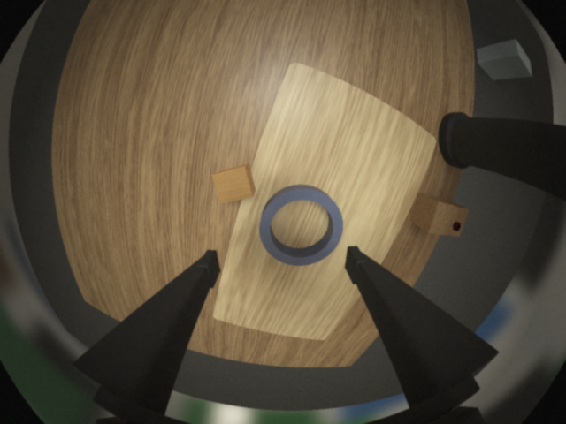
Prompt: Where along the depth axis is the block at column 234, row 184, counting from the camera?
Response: That's 206mm.

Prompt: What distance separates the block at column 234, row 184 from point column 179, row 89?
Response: They're about 150mm apart.

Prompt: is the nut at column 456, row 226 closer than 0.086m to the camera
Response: no

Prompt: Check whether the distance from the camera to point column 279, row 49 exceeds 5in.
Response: yes

